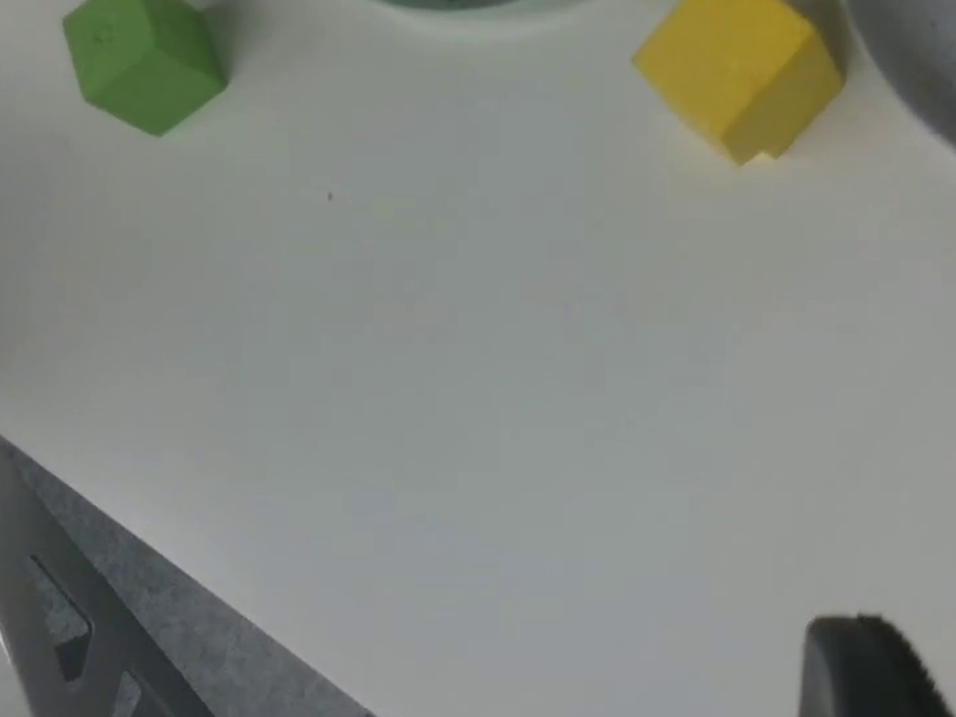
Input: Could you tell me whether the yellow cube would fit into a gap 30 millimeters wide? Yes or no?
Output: No
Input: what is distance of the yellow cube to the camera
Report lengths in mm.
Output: 297
